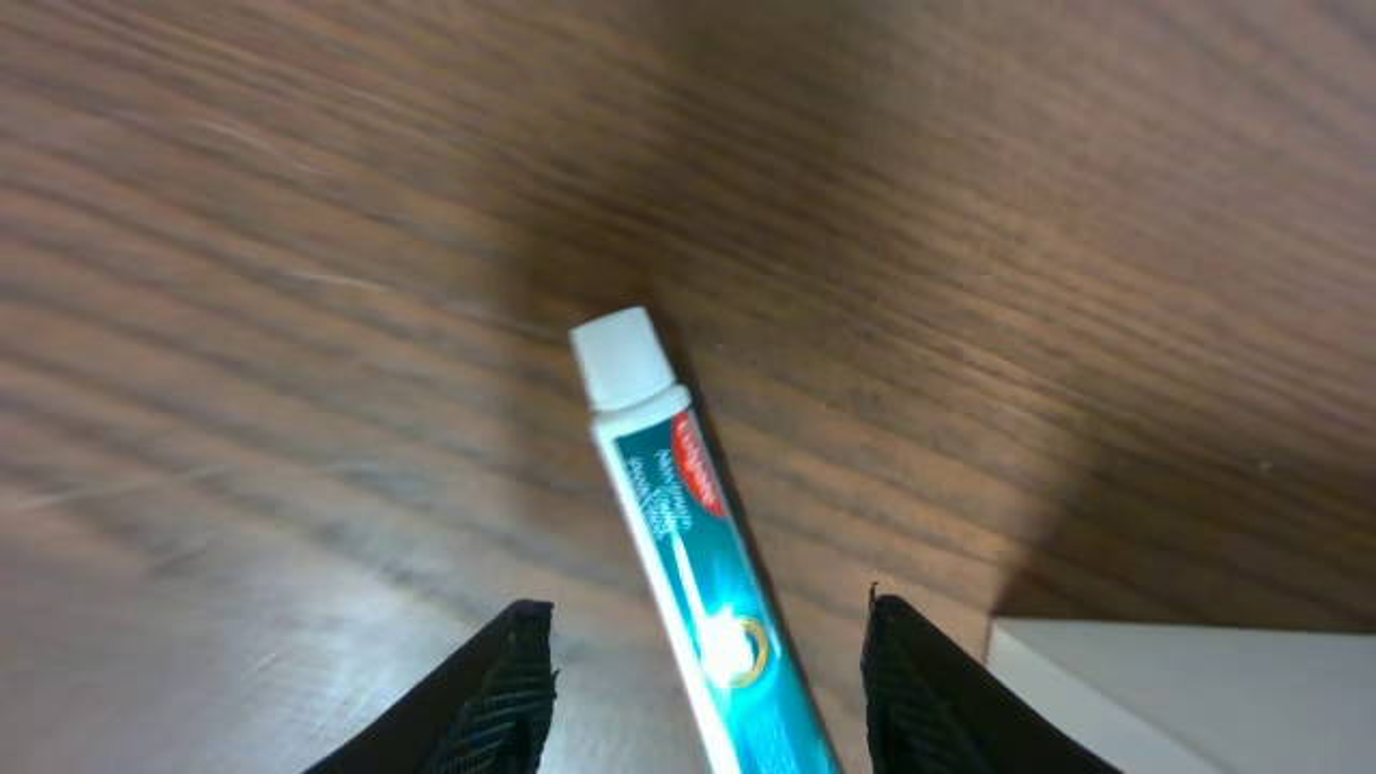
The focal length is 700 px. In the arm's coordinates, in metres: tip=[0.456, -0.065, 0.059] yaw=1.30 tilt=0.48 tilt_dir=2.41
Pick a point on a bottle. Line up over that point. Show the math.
Bottle: at (738, 665)
Going straight down, the gripper lands at: (632, 542)
Offset right in the image ~ 0.023 m
Offset up in the image ~ -0.028 m
Image right, in the arm's axes = (cos(yaw), sin(yaw)) = (cos(1.30), sin(1.30)) = (0.267, 0.964)
Image up, in the arm's axes = (-sin(yaw), cos(yaw)) = (-0.964, 0.267)
Move = offset right * image right + offset up * image up = 0.023 * (0.267, 0.964) + (-0.028) * (-0.964, 0.267) = (0.033, 0.015) m
Goal = tip + move = (0.456, -0.065) + (0.033, 0.015) = (0.489, -0.050) m
Distance to move = sqrt(0.033**2 + 0.015**2) = 0.036 m
Lined up before moving (within 0.02 m)? 0.036 >= 0.02, so no
